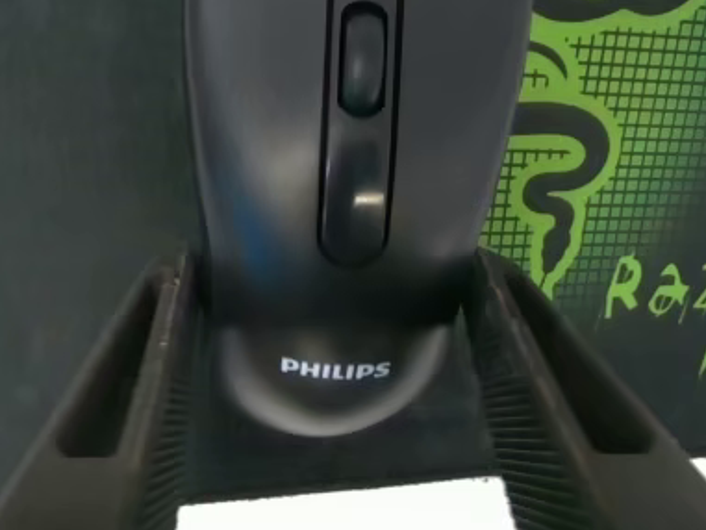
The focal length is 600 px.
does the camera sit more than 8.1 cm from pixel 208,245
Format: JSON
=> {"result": true}
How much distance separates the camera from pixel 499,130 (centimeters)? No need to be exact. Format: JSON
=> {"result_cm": 10}
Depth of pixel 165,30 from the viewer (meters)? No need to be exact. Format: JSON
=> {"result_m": 0.13}
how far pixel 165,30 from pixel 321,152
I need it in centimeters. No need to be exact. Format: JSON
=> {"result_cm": 6}
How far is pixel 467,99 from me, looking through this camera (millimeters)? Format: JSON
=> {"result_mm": 98}
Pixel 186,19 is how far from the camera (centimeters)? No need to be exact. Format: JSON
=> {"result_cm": 9}
